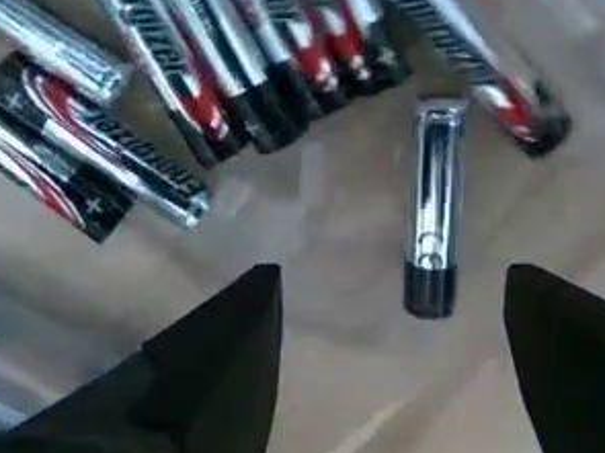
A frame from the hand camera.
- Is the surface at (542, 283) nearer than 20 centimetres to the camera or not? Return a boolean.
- True
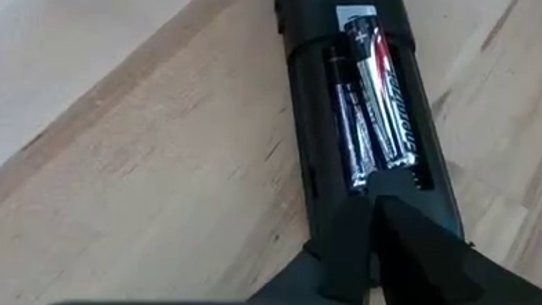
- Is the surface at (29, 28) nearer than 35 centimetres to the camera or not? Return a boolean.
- True
